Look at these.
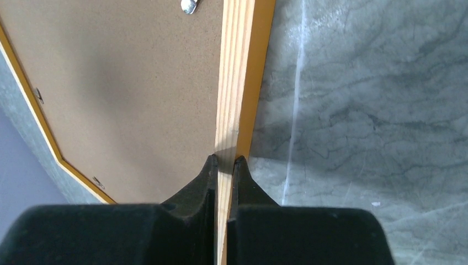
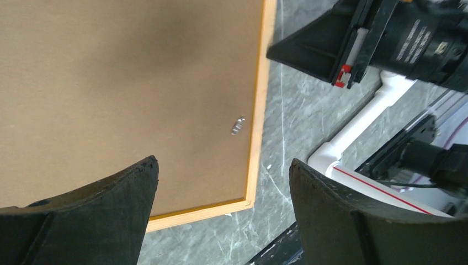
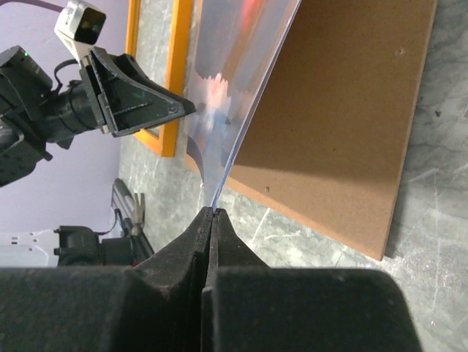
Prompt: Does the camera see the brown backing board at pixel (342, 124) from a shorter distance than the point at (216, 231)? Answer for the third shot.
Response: No.

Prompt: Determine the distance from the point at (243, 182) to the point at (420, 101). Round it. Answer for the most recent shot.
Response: Estimated: 0.17 m.

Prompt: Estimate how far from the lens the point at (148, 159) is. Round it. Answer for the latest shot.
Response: Its depth is about 0.59 m.

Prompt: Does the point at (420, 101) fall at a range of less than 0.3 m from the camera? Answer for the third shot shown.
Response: Yes.

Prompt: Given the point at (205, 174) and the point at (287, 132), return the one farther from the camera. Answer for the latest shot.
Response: It's the point at (205, 174).

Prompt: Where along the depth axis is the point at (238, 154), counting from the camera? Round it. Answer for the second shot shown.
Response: Looks like 0.31 m.

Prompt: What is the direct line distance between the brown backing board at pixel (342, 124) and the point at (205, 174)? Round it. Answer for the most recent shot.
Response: The distance is about 0.20 m.

